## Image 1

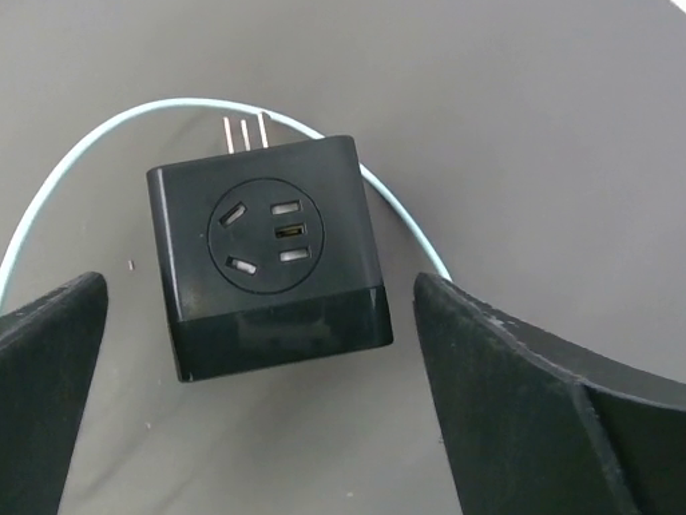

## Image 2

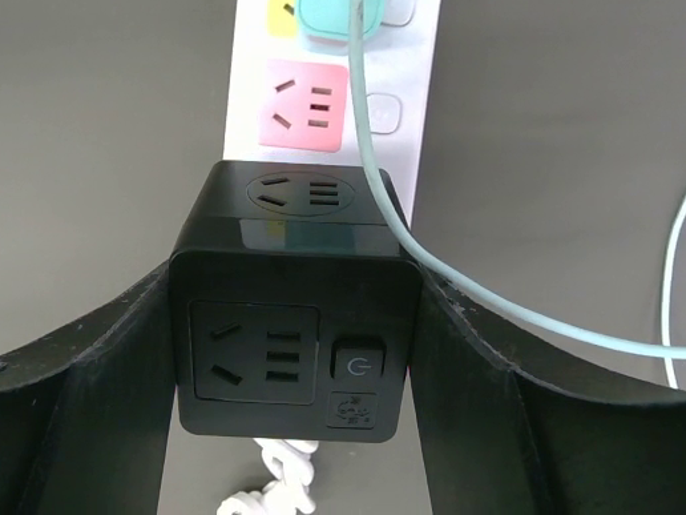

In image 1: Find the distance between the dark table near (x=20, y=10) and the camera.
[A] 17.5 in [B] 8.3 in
B
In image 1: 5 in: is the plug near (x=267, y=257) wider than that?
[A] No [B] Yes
A
